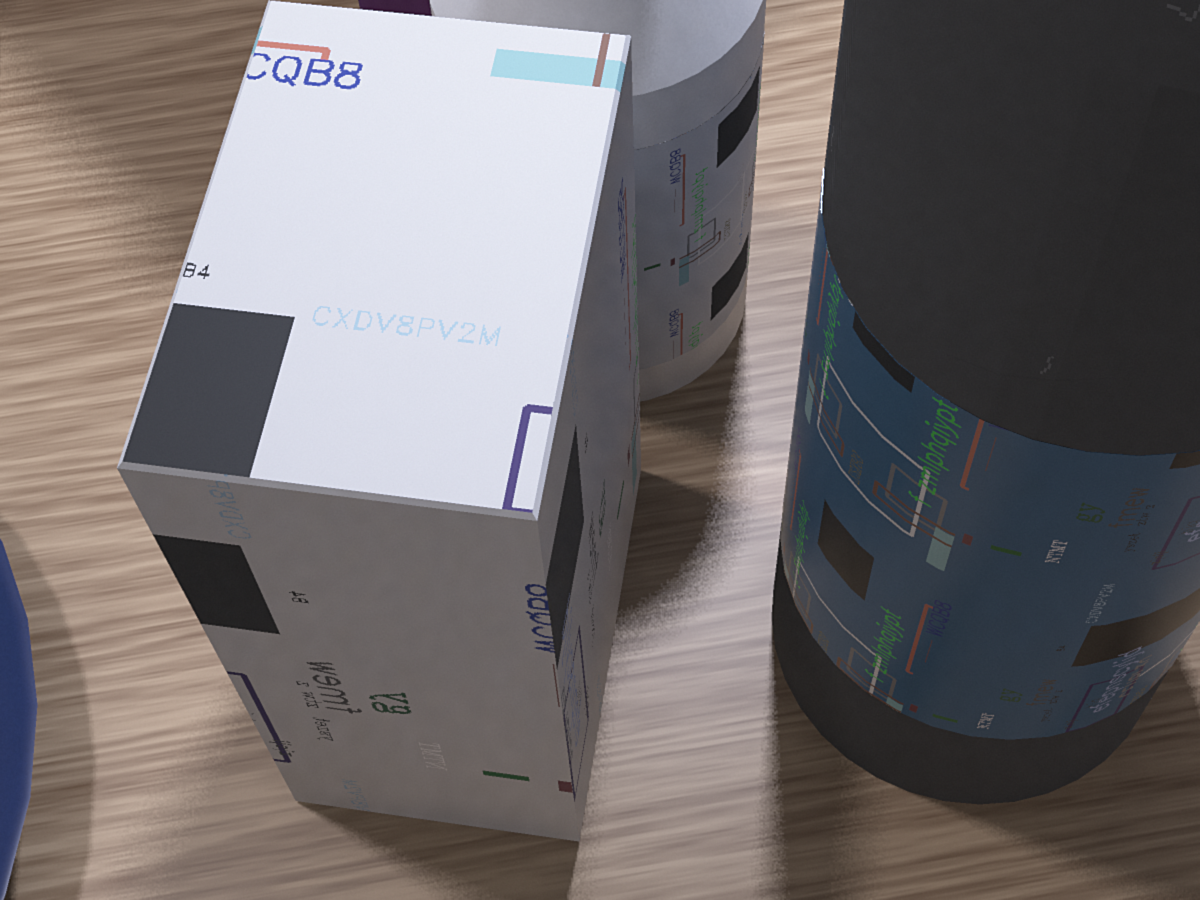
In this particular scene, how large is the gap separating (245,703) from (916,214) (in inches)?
6.86

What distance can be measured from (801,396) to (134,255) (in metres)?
0.220

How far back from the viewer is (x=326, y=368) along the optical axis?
0.913 feet

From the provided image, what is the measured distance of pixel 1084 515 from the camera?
0.922ft

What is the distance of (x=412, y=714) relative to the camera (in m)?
0.344

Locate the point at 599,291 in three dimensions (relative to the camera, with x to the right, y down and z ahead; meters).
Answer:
(0.000, -0.027, 0.309)

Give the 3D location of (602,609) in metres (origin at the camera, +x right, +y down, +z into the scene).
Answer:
(0.001, 0.033, 0.385)

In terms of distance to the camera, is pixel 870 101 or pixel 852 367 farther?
pixel 852 367

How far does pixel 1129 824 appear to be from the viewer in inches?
15.58

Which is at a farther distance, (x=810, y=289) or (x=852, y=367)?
(x=810, y=289)

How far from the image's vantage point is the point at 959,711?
1.168ft

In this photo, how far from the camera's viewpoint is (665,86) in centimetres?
35.3

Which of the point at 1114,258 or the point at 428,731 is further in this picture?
the point at 428,731

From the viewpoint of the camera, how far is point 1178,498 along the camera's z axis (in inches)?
10.91

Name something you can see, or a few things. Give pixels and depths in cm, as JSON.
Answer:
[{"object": "box", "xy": [409, 409], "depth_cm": 27.4}]

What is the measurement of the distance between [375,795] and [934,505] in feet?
0.504

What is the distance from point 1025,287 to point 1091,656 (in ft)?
0.371

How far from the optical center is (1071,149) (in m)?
0.213
